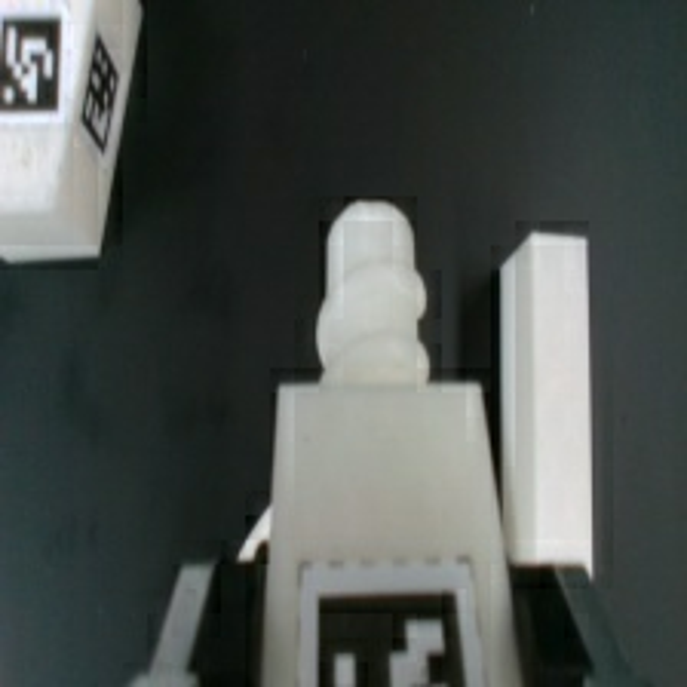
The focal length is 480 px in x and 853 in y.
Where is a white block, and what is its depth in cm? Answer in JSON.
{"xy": [544, 299], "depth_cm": 17.3}
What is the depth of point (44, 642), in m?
0.180
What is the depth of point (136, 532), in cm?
18.6
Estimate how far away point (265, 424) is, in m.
0.192
